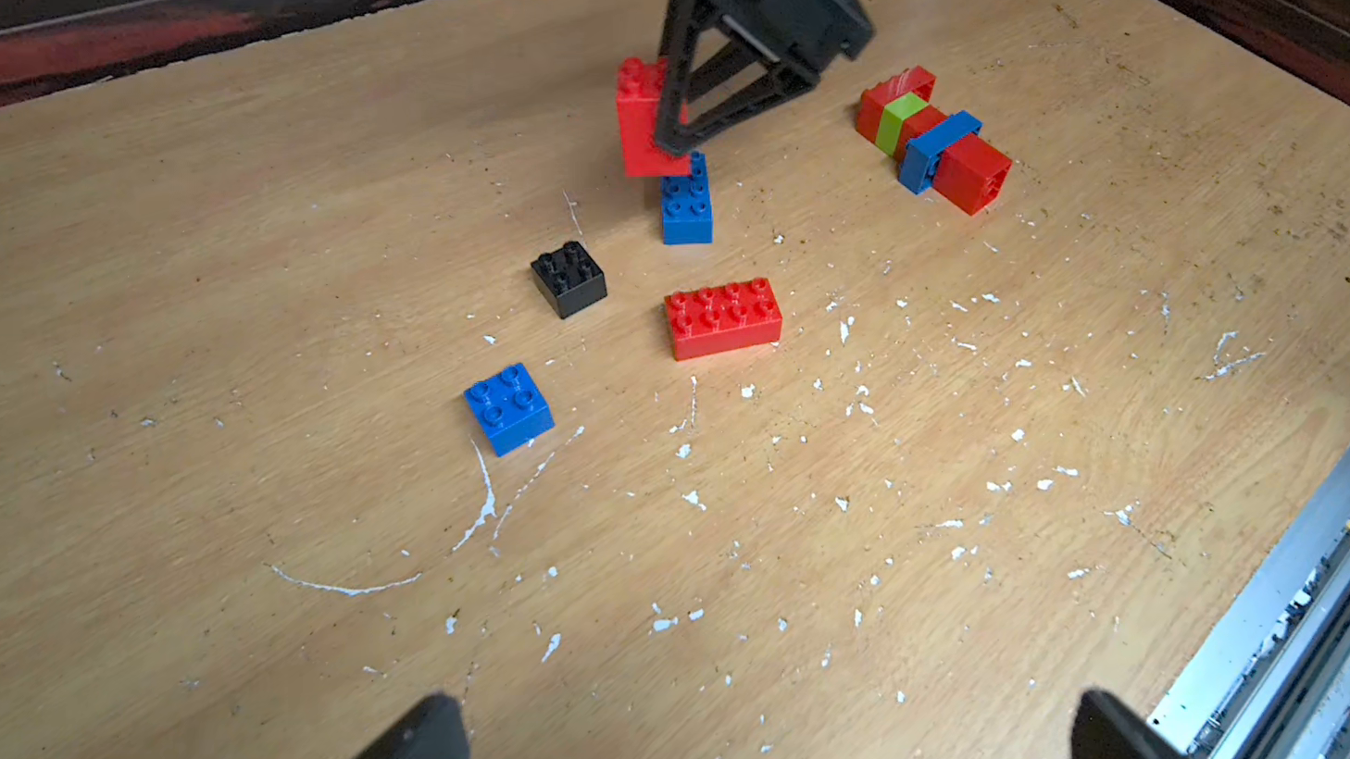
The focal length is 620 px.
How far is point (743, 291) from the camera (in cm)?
36.4
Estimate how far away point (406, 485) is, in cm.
30.4
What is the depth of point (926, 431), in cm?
34.7
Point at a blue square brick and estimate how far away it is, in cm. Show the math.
Pixel: (506, 402)
Edges: (492, 377), (528, 441)
Size in pixels = √((528 − 492)² + (441 − 377)²) = 73 px
Actual size ≈ 3.5 cm
Distance = focal length × actual size ÷ size in pixels = 620 × 3.5 ÷ 73 = 29.7 cm
